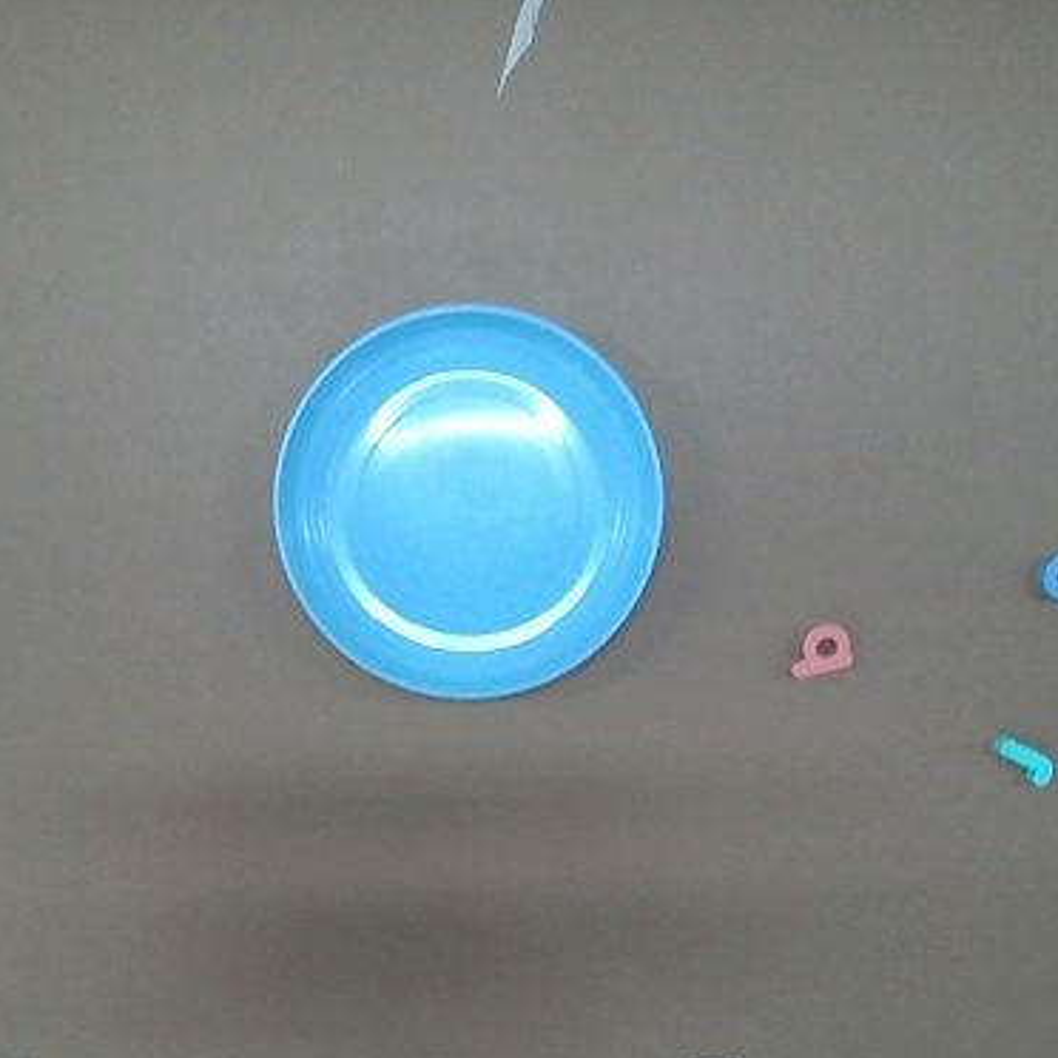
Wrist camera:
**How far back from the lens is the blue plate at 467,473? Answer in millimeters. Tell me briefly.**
The range from the camera to the blue plate at 467,473 is 576 millimeters.

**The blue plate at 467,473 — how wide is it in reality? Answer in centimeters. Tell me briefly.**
The physical width of the blue plate at 467,473 comes out to 19.6 centimeters.

